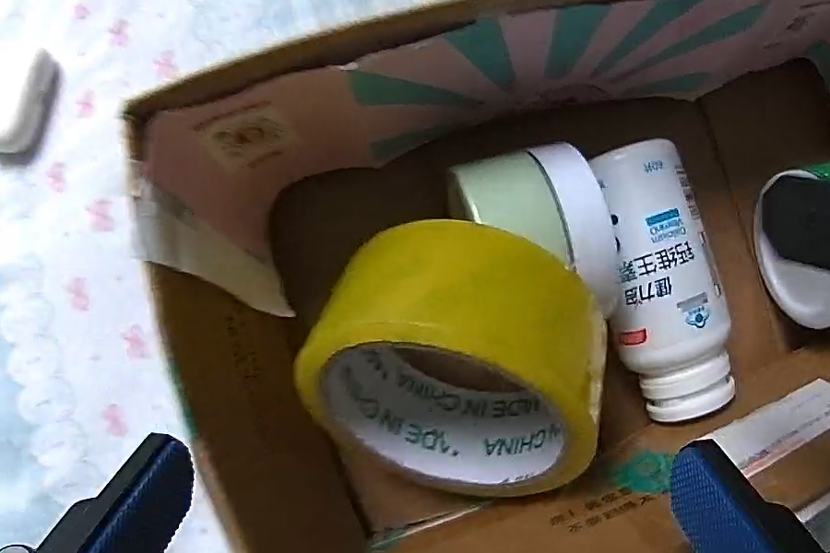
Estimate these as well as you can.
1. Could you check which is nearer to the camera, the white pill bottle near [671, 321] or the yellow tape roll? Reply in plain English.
Checking the white pill bottle near [671, 321] against the yellow tape roll, the one with less depth is the yellow tape roll.
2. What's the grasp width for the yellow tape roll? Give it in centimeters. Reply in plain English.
The yellow tape roll measures 8.5 cm across.
